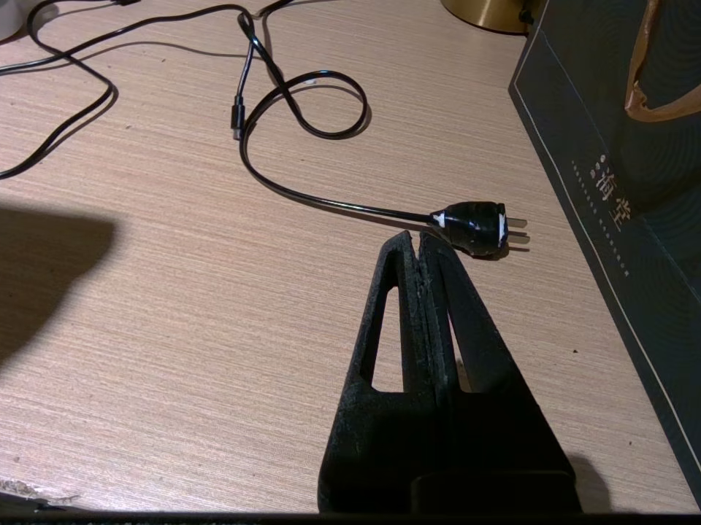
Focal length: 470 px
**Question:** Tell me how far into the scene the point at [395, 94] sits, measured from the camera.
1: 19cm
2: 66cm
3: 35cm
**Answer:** 3

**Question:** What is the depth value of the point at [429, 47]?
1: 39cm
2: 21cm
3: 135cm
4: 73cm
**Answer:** 1

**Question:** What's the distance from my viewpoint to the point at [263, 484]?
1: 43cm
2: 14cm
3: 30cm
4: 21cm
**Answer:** 4

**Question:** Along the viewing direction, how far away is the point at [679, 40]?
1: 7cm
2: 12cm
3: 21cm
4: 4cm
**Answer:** 3

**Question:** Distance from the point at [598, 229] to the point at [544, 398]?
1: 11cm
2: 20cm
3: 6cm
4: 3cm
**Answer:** 1

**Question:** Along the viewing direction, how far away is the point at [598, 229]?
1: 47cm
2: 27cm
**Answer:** 2

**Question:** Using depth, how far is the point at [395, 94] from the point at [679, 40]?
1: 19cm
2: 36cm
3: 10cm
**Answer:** 1

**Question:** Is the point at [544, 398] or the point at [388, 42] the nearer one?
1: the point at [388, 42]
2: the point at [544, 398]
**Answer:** 2

